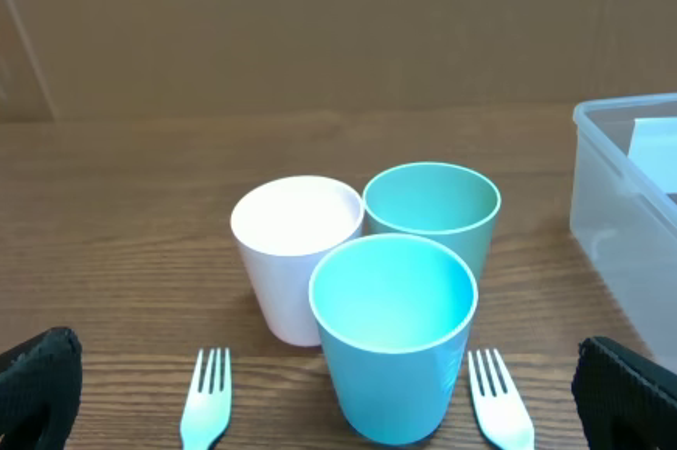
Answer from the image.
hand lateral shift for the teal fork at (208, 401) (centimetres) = 7 to the left
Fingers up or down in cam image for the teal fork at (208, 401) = down
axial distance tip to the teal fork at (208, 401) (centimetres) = 12
